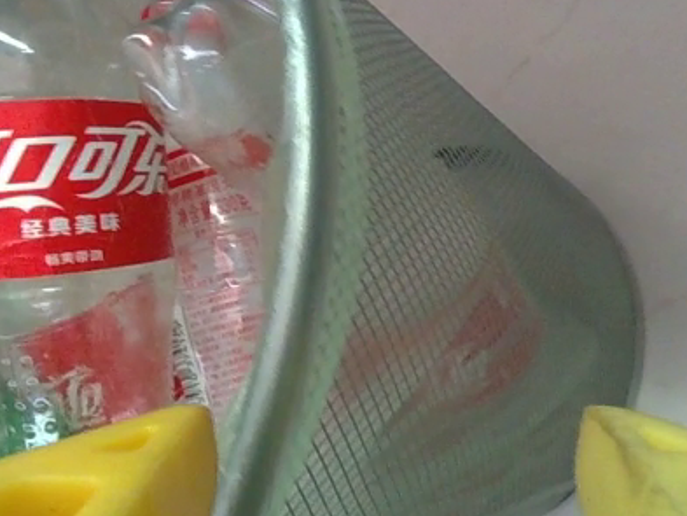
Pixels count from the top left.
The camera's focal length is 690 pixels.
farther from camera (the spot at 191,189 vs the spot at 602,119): the spot at 602,119
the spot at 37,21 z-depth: 0.185 metres
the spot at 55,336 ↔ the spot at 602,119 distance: 0.300 metres
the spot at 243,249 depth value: 0.211 metres
